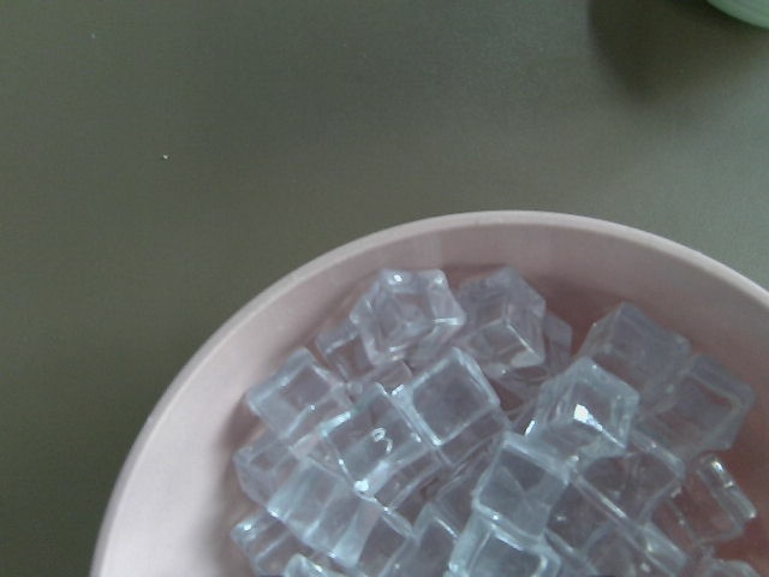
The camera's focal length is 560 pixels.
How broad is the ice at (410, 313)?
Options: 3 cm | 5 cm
3 cm
